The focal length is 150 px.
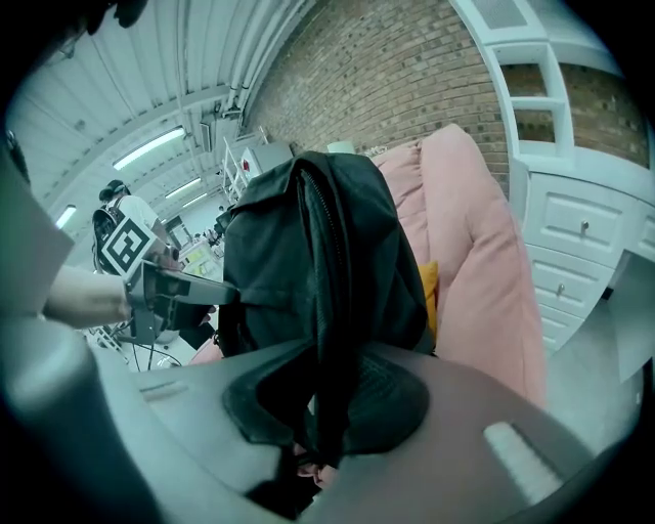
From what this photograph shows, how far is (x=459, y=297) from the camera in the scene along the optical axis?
0.690 ft

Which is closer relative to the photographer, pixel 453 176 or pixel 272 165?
pixel 453 176

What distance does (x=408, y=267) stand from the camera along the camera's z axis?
0.116 metres

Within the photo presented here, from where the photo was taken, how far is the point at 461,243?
232 mm

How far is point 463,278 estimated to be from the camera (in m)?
0.215

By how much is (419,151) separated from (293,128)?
5.875ft

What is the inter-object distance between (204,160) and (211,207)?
1.730 m

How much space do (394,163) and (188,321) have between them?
1.760ft

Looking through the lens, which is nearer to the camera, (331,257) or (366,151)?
(331,257)

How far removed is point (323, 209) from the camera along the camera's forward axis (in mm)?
98

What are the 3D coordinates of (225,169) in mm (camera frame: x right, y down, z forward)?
(-1729, -1561, 2131)

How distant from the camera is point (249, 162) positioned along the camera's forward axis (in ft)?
4.828

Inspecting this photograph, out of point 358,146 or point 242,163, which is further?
point 242,163

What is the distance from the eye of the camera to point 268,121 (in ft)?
5.233

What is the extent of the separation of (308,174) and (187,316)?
9.95 inches

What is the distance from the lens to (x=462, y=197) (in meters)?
0.224

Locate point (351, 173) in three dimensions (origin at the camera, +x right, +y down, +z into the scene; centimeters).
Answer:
(1.9, -6.6, 10.7)

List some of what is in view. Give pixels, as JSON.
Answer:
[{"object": "backpack", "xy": [306, 246]}]
